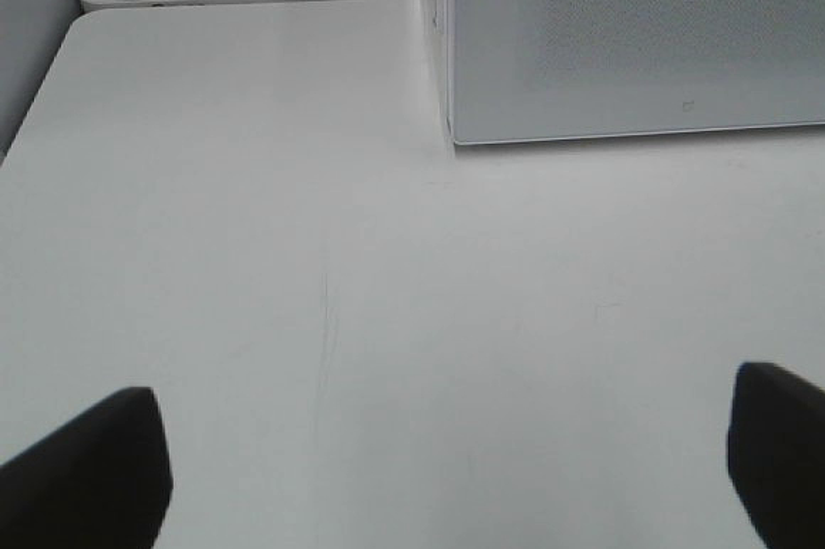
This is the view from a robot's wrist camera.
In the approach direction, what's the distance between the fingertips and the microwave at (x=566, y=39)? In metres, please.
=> Something like 0.386 m.
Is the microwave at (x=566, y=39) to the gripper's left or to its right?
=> Right, as far as I can tell.
